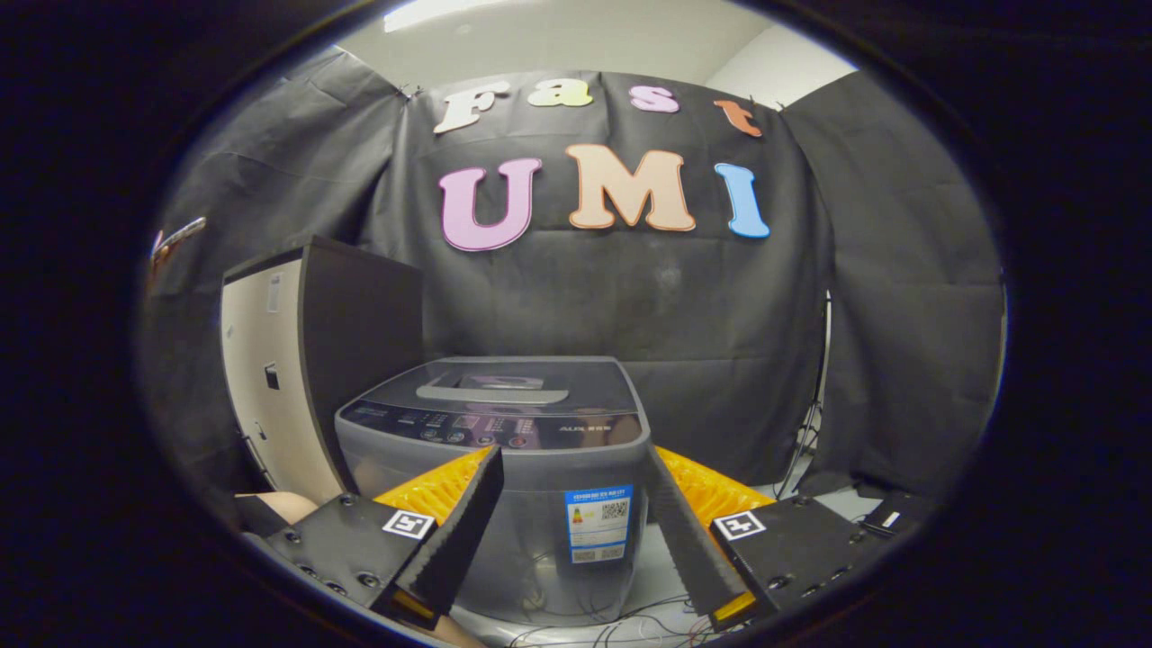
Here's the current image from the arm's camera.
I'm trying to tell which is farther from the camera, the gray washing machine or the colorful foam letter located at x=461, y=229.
The colorful foam letter.
